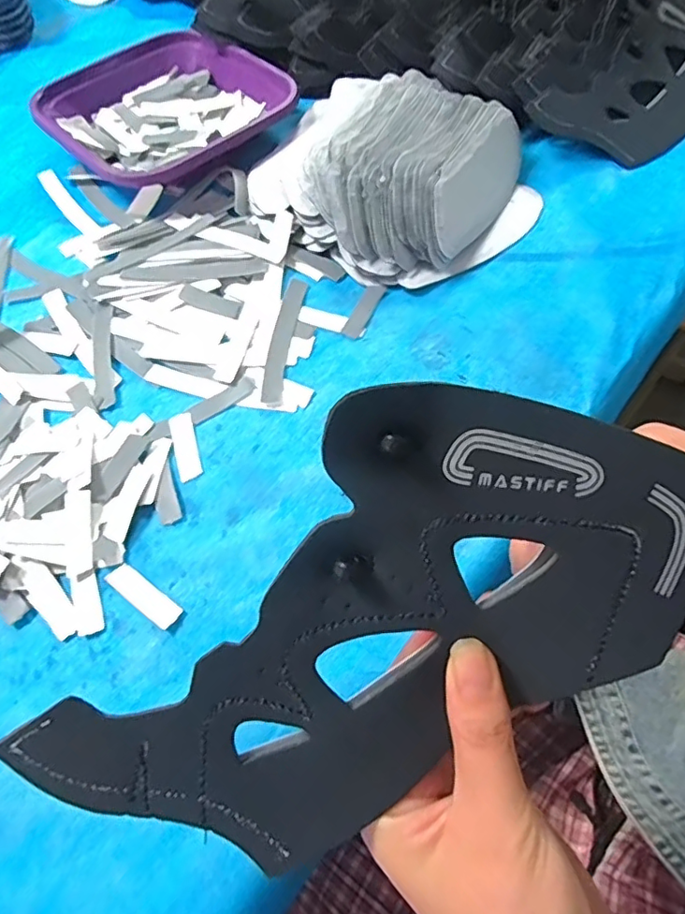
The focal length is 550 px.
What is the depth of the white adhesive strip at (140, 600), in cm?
29.2
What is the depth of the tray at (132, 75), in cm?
46.9
